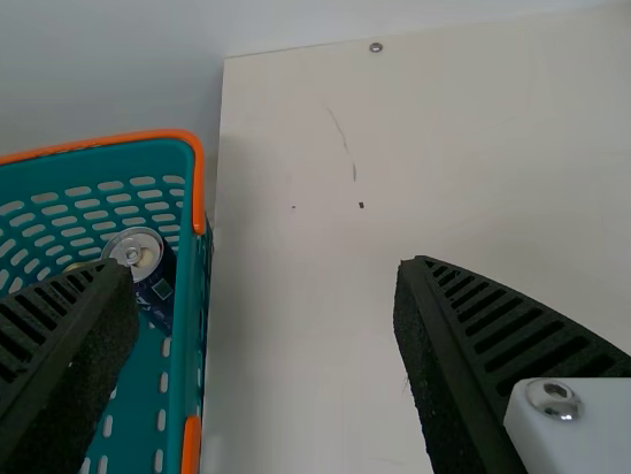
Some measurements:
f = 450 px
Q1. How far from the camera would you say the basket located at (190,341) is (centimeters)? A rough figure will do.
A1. Estimated at 28 centimeters.

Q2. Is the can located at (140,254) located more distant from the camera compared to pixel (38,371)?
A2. yes

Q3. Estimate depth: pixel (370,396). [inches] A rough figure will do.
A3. 12 inches.

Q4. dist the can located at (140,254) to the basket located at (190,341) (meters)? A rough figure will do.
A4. Approximately 0.12 meters.

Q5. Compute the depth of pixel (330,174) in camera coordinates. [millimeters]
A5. Roughly 405 millimeters.

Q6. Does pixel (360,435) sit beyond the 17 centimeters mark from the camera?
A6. yes

